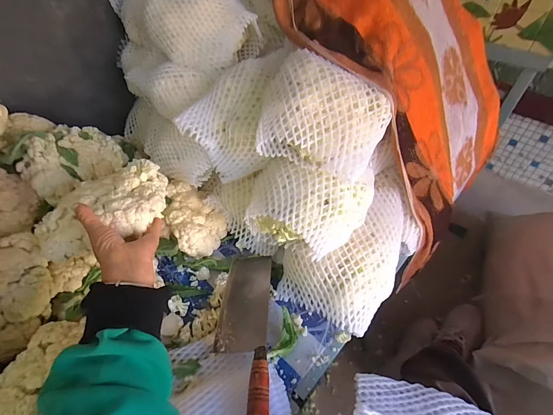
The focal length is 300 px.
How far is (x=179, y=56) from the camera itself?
1.898 ft

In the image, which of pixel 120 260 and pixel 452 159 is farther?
pixel 452 159

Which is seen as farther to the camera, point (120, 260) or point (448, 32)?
point (448, 32)

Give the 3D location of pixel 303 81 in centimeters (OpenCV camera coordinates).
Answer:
(4.0, -19.0, 45.1)

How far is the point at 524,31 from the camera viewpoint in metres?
1.043

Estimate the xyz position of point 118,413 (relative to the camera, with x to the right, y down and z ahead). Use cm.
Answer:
(-13.0, 16.9, 24.6)

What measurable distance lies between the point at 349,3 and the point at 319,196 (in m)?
0.361

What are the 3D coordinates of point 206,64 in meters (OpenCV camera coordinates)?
(-0.133, -0.273, 0.574)

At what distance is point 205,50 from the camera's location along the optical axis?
0.559 m

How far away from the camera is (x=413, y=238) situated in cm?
58.6

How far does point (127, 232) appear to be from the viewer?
423mm

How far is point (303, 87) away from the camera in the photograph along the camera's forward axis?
0.444 metres

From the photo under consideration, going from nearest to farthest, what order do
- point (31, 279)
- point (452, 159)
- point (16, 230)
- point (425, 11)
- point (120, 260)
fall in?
point (120, 260) < point (31, 279) < point (16, 230) < point (425, 11) < point (452, 159)

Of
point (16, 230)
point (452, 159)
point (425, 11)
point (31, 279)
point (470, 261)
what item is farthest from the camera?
point (470, 261)

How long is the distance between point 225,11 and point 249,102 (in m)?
0.190

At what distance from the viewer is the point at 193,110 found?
0.529m

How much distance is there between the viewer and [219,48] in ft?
1.820

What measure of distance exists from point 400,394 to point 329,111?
1.430 ft

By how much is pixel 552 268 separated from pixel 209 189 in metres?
0.757

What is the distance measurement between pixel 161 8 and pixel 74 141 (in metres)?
0.307

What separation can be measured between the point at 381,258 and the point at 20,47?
2.771 feet

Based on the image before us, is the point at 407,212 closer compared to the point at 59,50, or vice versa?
the point at 407,212

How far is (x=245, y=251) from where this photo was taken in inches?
24.52
